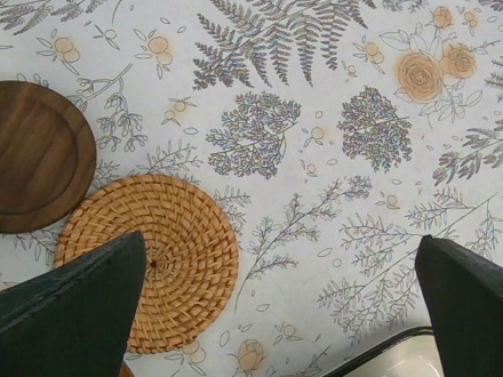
Input: Along the approach direction, how far is the round mid-brown coaster located at (153, 205) past the fingertips?
Output: Around 105 mm.
Input: After going 50 mm forward, am I still short of the brown wooden coaster located at (9, 151)?
Output: Yes.
Input: is the round mid-brown coaster located at (153, 205) on the gripper's right side
Output: No.
Input: What side-to-side motion aligns the claw with the brown wooden coaster located at (9, 151)?
Output: Left 160 mm.
